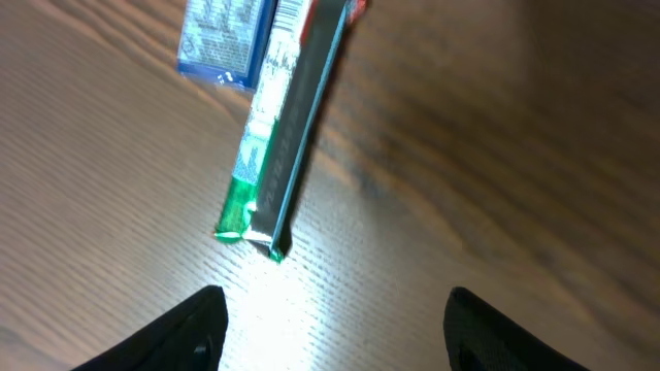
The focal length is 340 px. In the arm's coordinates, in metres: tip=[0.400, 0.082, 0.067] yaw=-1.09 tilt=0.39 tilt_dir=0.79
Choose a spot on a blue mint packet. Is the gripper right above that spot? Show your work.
Blue mint packet: pixel (225, 31)
Going straight down, the gripper lands at: (350, 238)
Offset right in the image ≈ -0.056 m
Offset up in the image ≈ 0.097 m
Image right, in the arm's axes = (cos(yaw), sin(yaw)) = (cos(-1.09), sin(-1.09)) = (0.462, -0.887)
Image up, in the arm's axes = (-sin(yaw), cos(yaw)) = (0.887, 0.462)
Move = offset right * image right + offset up * image up = -0.056 * (0.462, -0.887) + 0.097 * (0.887, 0.462) = (0.060, 0.094) m
Target = tip + move = (0.400, 0.082) + (0.060, 0.094) = (0.460, 0.176) m
Distance to move = sqrt(0.060^2 + 0.094^2) = 0.112 m
Lined up (within 0.02 m)? 0.112 >= 0.02, so no
